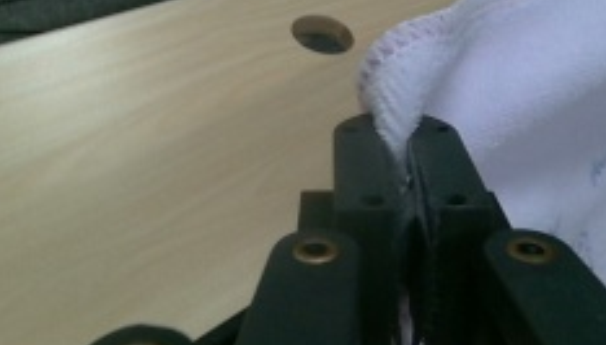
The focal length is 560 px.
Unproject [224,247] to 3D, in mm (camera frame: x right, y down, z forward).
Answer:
(-40, 38, 294)

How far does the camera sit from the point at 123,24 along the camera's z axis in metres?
0.393

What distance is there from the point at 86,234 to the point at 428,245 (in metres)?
0.242

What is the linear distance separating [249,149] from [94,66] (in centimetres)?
11.6

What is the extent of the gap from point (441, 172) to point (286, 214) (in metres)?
0.232

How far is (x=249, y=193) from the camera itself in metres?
0.319

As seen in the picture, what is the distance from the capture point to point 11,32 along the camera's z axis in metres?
1.295

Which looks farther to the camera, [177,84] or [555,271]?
[177,84]

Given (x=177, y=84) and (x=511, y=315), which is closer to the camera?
(x=511, y=315)

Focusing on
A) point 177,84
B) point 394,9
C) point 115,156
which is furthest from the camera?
point 394,9

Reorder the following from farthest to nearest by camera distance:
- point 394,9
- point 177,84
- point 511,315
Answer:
point 394,9
point 177,84
point 511,315

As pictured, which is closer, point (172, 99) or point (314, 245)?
point (314, 245)

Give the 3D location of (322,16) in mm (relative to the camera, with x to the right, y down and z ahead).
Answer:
(16, -126, 445)

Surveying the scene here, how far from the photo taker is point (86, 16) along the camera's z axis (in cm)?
137.9

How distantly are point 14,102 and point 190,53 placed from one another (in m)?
0.113

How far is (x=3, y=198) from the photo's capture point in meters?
0.291

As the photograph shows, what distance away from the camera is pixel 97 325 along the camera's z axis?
0.849 ft

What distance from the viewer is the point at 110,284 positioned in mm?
272

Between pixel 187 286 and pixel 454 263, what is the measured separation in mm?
218

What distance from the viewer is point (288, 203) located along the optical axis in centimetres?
32.0

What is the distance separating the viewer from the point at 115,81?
0.356m

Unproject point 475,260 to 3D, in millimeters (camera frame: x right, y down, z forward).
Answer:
(23, 11, 73)

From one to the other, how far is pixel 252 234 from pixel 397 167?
0.213 meters
